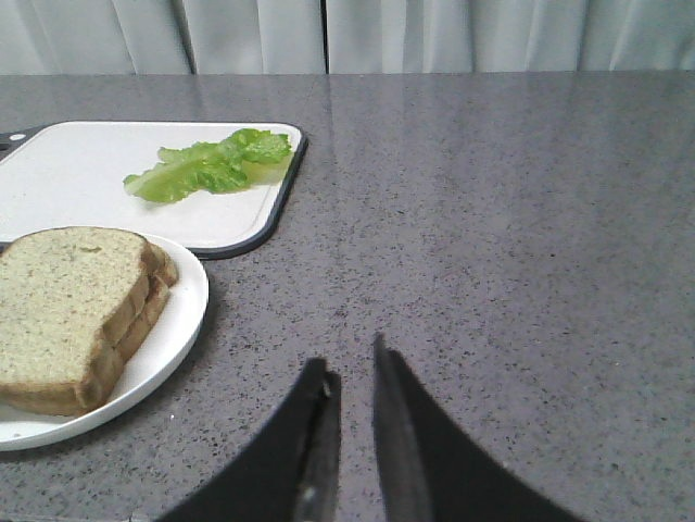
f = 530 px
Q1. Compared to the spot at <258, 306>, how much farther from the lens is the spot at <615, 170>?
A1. Looks like 13.0 centimetres.

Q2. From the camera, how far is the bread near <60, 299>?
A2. It's 32.0 centimetres away.

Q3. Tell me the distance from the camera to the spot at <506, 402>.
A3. It's roughly 29.5 centimetres from the lens.

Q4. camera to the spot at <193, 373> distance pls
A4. The depth is 32.1 centimetres.

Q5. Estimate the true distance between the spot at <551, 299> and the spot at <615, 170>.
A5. roughly 20.6 centimetres

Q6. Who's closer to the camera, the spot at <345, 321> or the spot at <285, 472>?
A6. The spot at <285, 472>, it seems.

